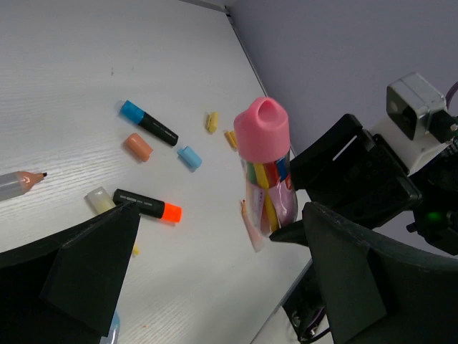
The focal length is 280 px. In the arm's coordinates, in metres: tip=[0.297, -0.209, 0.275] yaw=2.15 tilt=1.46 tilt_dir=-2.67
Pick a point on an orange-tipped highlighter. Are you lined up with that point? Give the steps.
Orange-tipped highlighter: at (16, 183)
Going straight down, the gripper lands at: (67, 277)
Error right in the picture ≈ -0.080 m
Error up in the picture ≈ 0.087 m
Picture right, in the arm's axes = (cos(yaw), sin(yaw)) = (cos(2.15), sin(2.15)) = (-0.547, 0.837)
Picture up, in the arm's axes = (-sin(yaw), cos(yaw)) = (-0.837, -0.547)
Move = error right × picture right + error up × picture up = -0.080 × (-0.547, 0.837) + 0.087 × (-0.837, -0.547) = (-0.029, -0.115) m
Goal = tip + move = (0.297, -0.209) + (-0.029, -0.115) = (0.268, -0.324) m
Length of the move = √((-0.029)² + (-0.115)²) = 0.119 m
Lined up (within 0.02 m)? 0.119 ≥ 0.02, so no
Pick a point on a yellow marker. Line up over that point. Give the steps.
Yellow marker: at (212, 122)
Going straight down, the gripper lands at: (67, 277)
Error right in the picture ≈ 0.181 m
Error up in the picture ≈ 0.322 m
Picture right, in the arm's axes = (cos(yaw), sin(yaw)) = (cos(2.15), sin(2.15)) = (-0.547, 0.837)
Picture up, in the arm's axes = (-sin(yaw), cos(yaw)) = (-0.837, -0.547)
Move = error right × picture right + error up × picture up = 0.181 × (-0.547, 0.837) + 0.322 × (-0.837, -0.547) = (-0.369, -0.025) m
Goal = tip + move = (0.297, -0.209) + (-0.369, -0.025) = (-0.072, -0.234) m
Length of the move = √((-0.369)² + (-0.025)²) = 0.370 m
Already lined up (within 0.02 m)? 0.370 ≥ 0.02, so no
